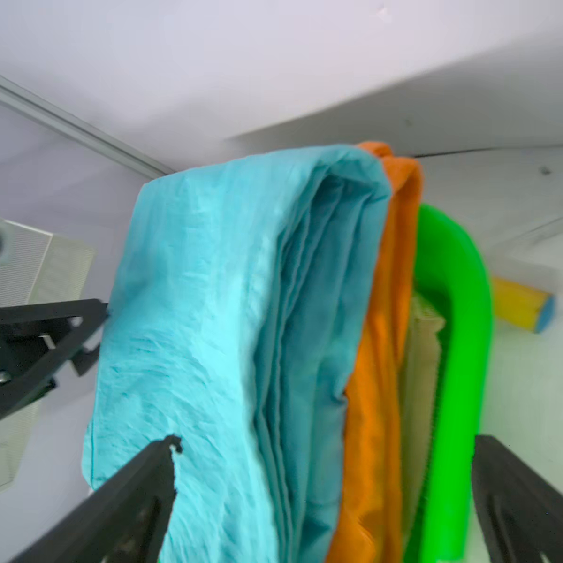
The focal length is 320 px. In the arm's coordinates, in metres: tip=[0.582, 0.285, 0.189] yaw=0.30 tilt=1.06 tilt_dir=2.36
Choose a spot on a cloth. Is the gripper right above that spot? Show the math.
Cloth: pixel (240, 294)
Spot straight below the gripper: (429, 449)
Gap right in the image ~ -0.043 m
Gap up in the image ~ 0.059 m
Image right, in the arm's axes = (cos(yaw), sin(yaw)) = (cos(0.30), sin(0.30)) = (0.955, 0.296)
Image up, in the arm's axes = (-sin(yaw), cos(yaw)) = (-0.296, 0.955)
Move = gap right * image right + gap up * image up = -0.043 * (0.955, 0.296) + 0.059 * (-0.296, 0.955) = (-0.059, 0.044) m
New position = tip + move = (0.582, 0.285) + (-0.059, 0.044) = (0.523, 0.329) m
Length of the move = sqrt((-0.059)**2 + 0.044**2) = 0.074 m
Lined up (within 0.02 m)? 0.074 >= 0.02, so no
